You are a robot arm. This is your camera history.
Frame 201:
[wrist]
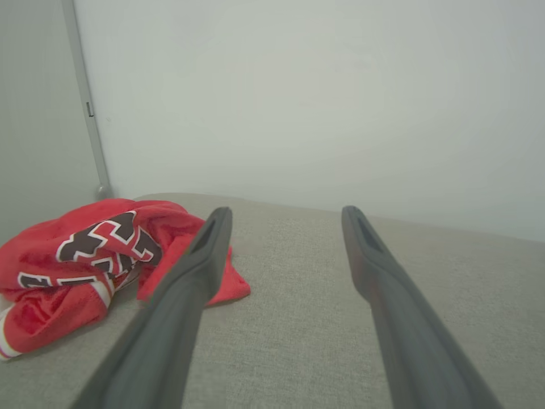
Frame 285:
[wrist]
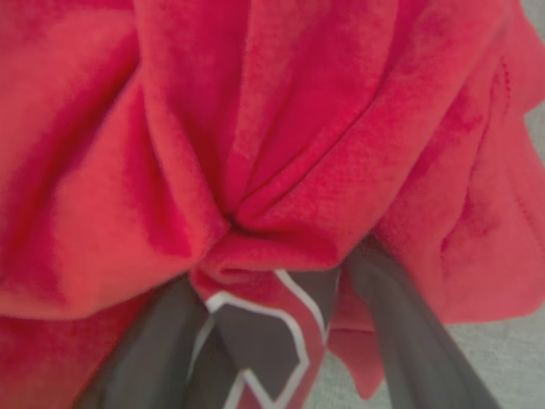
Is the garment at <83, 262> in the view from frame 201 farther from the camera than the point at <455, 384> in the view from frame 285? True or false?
True.
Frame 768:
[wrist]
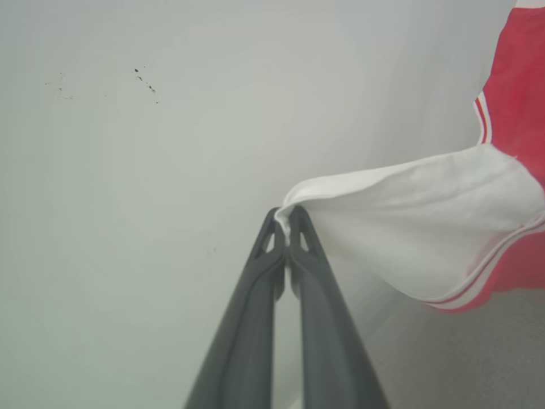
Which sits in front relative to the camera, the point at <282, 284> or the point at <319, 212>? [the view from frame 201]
The point at <282, 284>.
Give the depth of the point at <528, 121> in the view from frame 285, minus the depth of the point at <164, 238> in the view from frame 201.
-22.8 cm.
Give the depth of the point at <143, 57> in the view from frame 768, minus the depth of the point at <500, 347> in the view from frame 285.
27.3 cm.
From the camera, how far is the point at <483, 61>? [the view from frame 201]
About 50.0 cm.
